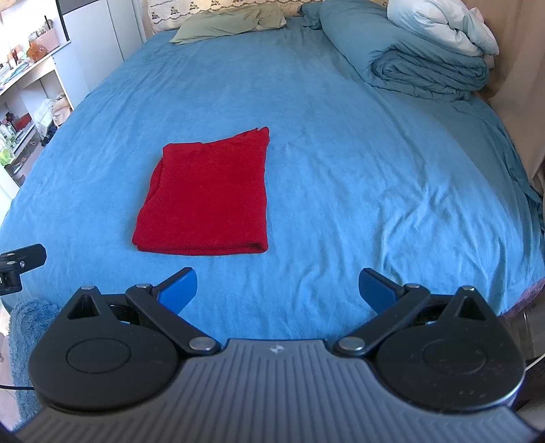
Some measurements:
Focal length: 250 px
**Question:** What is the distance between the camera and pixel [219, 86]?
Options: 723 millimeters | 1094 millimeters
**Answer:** 723 millimeters

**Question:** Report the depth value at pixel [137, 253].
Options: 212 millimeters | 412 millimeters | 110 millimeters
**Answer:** 412 millimeters

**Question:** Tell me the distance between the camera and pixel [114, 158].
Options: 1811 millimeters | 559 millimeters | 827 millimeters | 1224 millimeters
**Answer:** 559 millimeters

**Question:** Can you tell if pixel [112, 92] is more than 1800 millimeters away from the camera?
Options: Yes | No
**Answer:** No

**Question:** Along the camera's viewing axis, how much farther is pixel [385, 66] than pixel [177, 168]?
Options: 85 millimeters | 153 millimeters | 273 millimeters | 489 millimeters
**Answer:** 153 millimeters

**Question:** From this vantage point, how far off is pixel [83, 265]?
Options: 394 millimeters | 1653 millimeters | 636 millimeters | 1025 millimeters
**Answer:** 394 millimeters

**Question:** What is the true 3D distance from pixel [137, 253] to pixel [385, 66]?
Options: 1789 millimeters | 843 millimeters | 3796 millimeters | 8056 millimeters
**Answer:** 843 millimeters

